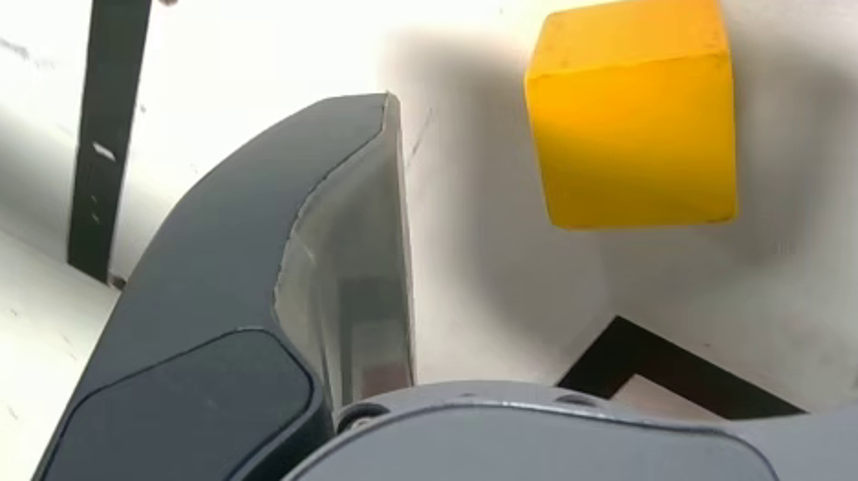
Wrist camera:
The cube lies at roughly 6 inches from the camera.
